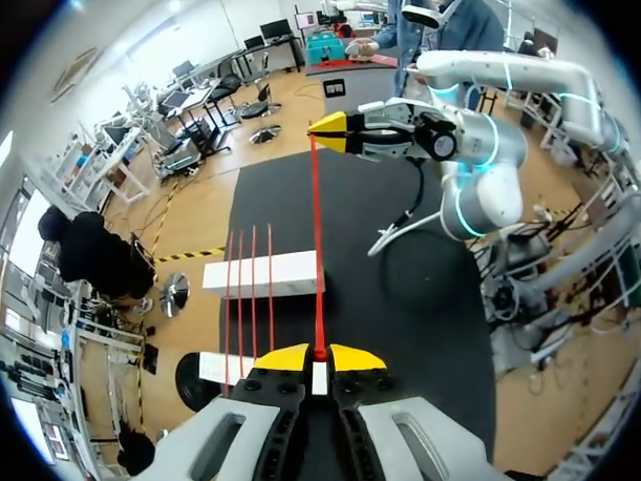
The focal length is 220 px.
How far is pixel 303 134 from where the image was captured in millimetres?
2161

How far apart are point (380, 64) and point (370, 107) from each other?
1585 mm

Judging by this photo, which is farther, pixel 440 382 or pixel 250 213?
pixel 250 213

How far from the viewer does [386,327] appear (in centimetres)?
46.1

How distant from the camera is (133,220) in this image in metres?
2.150

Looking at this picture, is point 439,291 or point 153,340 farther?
point 153,340

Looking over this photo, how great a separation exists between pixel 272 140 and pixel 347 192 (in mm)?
1933

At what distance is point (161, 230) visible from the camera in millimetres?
1898

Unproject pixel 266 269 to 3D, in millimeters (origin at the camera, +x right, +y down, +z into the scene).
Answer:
(-114, 61, 460)

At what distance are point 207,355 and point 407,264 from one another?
0.517 m

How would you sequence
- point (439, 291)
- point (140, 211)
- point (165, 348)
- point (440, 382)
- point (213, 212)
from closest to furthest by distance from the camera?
point (440, 382) < point (439, 291) < point (165, 348) < point (213, 212) < point (140, 211)

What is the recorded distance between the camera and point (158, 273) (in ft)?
5.363

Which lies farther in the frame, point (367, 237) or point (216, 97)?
point (216, 97)

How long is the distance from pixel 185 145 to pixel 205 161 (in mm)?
348

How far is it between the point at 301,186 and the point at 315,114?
209.2 cm

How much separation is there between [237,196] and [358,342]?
24.05 inches

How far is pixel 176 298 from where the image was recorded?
4.755 ft

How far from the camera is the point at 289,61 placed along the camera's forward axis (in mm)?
3349

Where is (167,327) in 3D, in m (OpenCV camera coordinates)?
(-1.229, 0.674, 1.366)

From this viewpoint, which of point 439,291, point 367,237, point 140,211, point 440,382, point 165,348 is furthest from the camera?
point 140,211

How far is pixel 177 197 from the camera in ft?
6.843

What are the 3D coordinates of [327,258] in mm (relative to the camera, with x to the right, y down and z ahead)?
(19, 47, 570)

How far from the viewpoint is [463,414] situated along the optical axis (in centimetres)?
31.3
